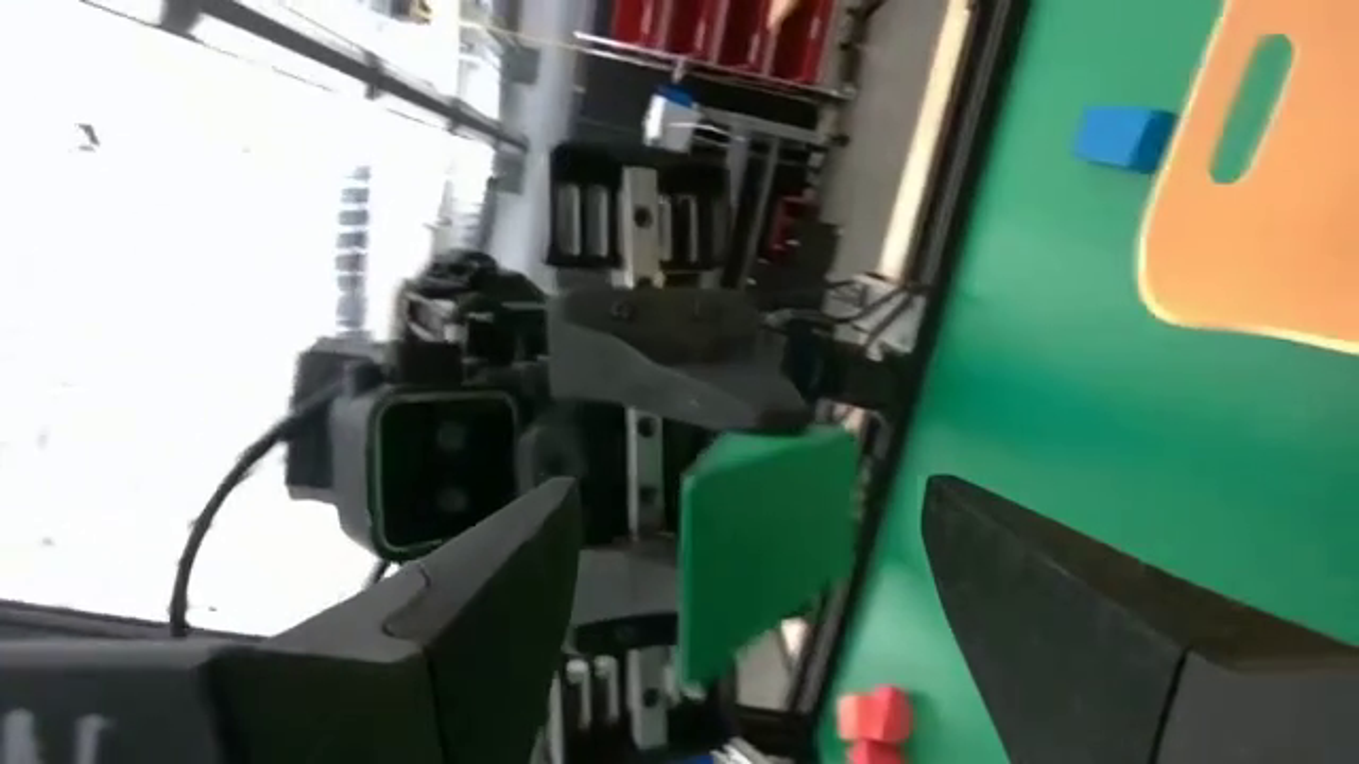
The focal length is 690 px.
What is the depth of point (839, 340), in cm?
59.7
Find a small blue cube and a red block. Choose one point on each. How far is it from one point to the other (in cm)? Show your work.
Small blue cube: at (1126, 130), depth ≈ 35.2 cm
Red block: at (871, 712), depth ≈ 49.7 cm
Offset across the image ≈ 38.1 cm
Depth offset = 49.7 - 35.2 = 14.5 cm
Straight-line distance = √(offset across the image² + depth offset²) = √(38.1² + 14.5²) = 40.8 cm
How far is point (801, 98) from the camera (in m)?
3.749
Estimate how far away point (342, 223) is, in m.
3.491
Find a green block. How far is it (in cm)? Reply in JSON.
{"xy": [767, 499], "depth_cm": 11.2}
